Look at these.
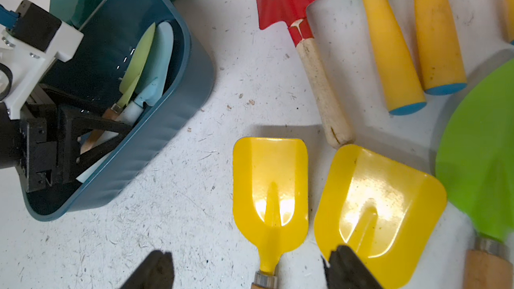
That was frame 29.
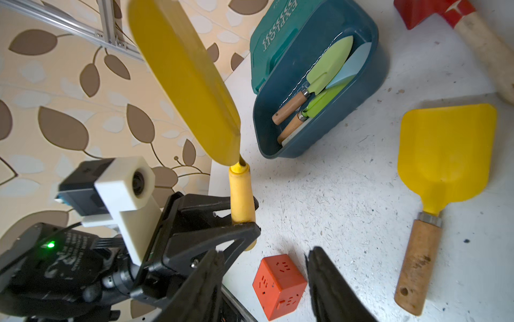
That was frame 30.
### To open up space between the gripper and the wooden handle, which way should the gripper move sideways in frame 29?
left

